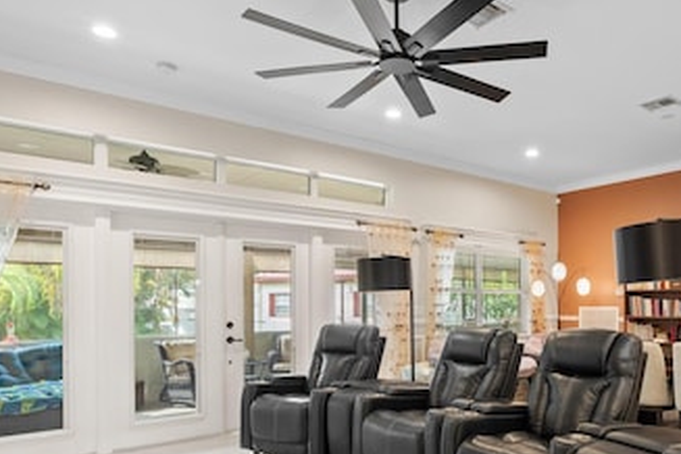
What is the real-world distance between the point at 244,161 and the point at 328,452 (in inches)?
117

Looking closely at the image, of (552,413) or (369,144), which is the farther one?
(369,144)

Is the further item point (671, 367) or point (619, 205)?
point (619, 205)

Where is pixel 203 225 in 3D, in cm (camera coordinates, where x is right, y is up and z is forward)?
(-120, -3, 570)

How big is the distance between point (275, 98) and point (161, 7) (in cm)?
156

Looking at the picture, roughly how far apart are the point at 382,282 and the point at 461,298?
8.57ft

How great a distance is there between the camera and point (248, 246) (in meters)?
5.91

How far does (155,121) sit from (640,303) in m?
5.89

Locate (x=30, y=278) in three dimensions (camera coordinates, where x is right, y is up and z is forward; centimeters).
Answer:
(-232, -44, 496)

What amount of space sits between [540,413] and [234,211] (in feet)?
11.7

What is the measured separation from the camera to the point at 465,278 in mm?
7530

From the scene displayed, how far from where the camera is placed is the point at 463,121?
5.87 metres

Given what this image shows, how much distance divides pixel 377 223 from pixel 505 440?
3.79m

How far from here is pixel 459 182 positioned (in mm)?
7465

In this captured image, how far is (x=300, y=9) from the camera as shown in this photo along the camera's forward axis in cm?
395

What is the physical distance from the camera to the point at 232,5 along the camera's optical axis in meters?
3.99

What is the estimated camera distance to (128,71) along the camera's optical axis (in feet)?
16.8

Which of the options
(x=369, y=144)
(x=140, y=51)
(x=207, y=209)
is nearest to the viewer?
(x=140, y=51)

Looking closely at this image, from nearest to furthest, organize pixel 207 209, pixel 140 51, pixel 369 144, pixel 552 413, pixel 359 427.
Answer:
pixel 552 413 → pixel 359 427 → pixel 140 51 → pixel 207 209 → pixel 369 144

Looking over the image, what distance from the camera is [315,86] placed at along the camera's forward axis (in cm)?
517

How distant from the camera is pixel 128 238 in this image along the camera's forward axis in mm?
5323

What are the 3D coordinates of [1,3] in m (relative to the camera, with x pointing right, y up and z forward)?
(-1.99, 1.31, 4.19)
